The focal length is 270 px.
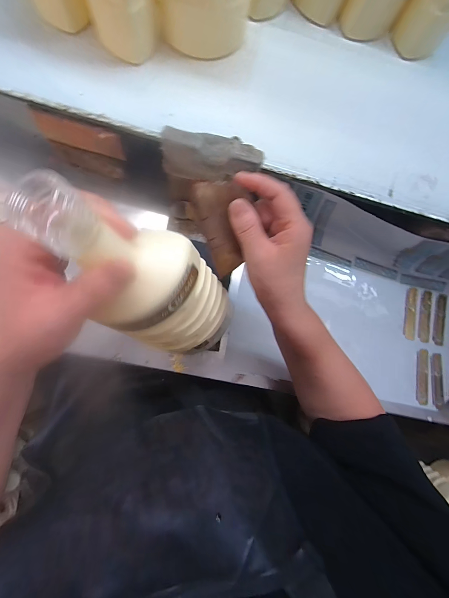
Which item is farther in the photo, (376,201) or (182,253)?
(376,201)

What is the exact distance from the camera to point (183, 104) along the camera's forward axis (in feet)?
1.114

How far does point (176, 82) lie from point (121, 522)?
473 millimetres

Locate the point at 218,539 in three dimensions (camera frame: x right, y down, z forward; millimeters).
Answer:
(-4, 173, 191)

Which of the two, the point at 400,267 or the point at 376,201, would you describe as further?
the point at 400,267

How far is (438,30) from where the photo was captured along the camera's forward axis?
14.05 inches

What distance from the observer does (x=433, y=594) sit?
6.44 inches

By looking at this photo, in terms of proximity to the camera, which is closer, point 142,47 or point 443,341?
point 142,47

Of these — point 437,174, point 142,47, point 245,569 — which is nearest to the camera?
point 245,569

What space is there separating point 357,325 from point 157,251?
428 millimetres

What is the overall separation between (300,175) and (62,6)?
0.341 metres

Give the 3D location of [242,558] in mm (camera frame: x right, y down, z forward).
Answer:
(12, 176, 180)

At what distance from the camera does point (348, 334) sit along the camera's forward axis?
494mm

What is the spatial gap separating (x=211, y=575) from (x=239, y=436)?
0.343 feet

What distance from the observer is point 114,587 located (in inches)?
6.89

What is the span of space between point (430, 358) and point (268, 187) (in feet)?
1.455

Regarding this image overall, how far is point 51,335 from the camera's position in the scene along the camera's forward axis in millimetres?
170

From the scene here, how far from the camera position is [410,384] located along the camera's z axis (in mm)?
463

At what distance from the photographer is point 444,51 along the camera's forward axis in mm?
386

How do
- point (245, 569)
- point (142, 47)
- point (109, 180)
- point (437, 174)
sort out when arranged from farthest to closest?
point (109, 180)
point (437, 174)
point (142, 47)
point (245, 569)

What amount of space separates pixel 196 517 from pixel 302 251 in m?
0.237

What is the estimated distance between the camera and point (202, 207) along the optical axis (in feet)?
0.814

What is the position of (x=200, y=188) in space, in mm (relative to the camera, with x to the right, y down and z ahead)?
(-22, -101, 244)
